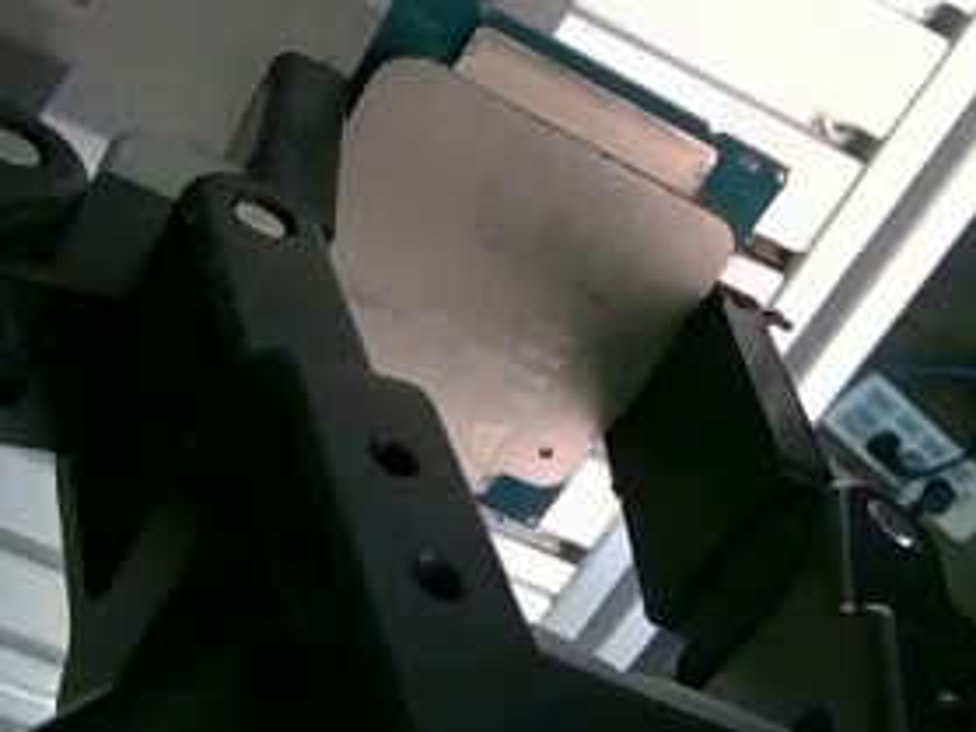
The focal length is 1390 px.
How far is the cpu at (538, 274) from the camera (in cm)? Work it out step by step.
Real span ≈ 4.1 cm
Endpoints: (344, 147), (658, 352)
Span in the image = sqrt((658 - 344)^2 + (352 - 147)^2) = 375 px
Depth = focal length * real span / span in the image = 1390 * 4.1 / 375 = 15.2 cm
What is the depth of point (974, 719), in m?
0.092
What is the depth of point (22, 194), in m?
0.100
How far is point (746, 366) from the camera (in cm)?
13.8
